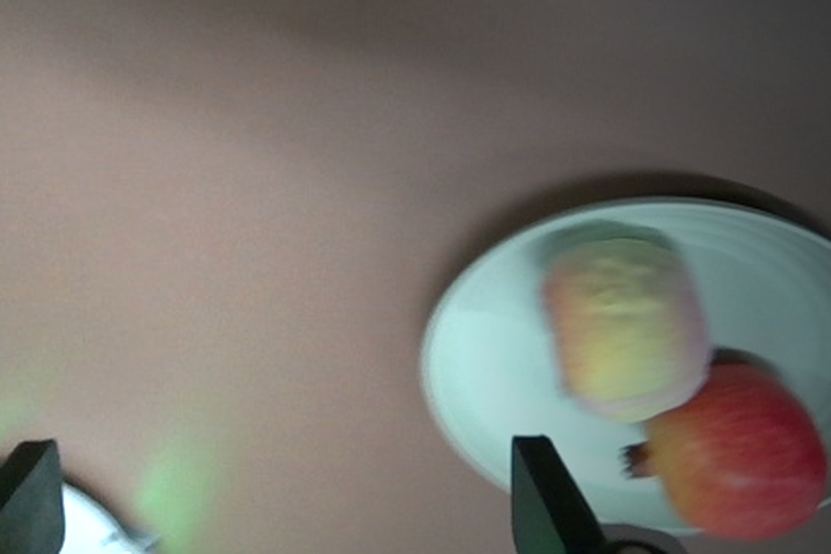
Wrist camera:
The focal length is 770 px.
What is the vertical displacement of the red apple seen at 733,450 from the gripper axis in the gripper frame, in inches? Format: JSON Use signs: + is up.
{"up_in": -3.2}
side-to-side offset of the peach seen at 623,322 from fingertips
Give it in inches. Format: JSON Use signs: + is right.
{"right_in": 5.1}
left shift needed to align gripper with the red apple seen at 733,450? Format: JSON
{"value": false}
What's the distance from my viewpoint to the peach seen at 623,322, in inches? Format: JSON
{"value_in": 12.2}
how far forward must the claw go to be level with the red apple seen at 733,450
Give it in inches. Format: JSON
{"value_in": 6.3}
